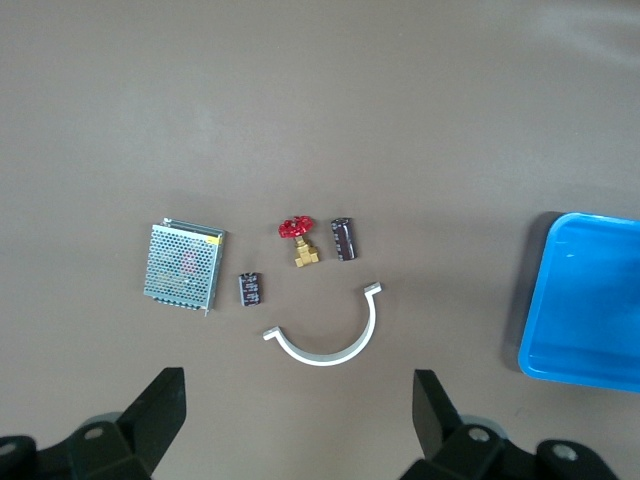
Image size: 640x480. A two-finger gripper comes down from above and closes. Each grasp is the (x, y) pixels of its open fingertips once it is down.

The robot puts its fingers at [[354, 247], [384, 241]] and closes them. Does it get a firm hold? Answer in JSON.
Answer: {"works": false, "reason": "finger_hits_object"}

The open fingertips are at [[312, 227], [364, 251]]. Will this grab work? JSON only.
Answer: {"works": false, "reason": "slips"}

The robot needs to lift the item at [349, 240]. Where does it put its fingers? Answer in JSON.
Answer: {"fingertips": [[328, 241], [358, 234]]}

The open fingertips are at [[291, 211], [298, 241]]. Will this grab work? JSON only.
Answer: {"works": true}

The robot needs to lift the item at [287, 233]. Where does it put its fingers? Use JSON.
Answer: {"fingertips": [[291, 211], [300, 239]]}

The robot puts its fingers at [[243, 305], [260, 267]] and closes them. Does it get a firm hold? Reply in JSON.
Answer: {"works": true}

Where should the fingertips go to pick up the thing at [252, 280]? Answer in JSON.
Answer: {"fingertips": [[237, 288], [266, 285]]}

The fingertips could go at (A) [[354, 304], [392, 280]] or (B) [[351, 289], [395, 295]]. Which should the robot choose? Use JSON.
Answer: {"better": "A", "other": "off_balance"}

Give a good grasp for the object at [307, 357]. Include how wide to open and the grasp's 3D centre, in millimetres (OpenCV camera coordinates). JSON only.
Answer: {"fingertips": [[321, 347], [333, 367]], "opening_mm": 40, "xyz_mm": [7, 183, 628]}

